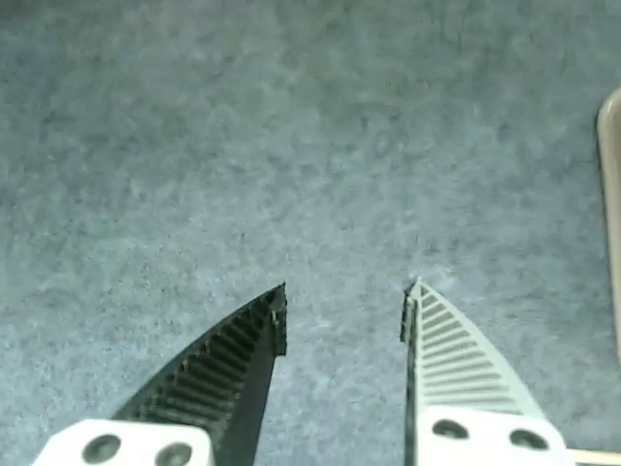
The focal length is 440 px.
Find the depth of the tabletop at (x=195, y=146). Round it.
Approximately 23 cm.
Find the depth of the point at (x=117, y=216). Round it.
Approximately 24 cm.
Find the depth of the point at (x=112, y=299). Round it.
Approximately 24 cm.
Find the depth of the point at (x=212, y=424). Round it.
Approximately 8 cm.
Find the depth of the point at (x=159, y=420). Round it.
Approximately 8 cm.
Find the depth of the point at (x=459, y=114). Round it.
Approximately 20 cm.
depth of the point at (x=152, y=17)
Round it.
22 cm from the camera.
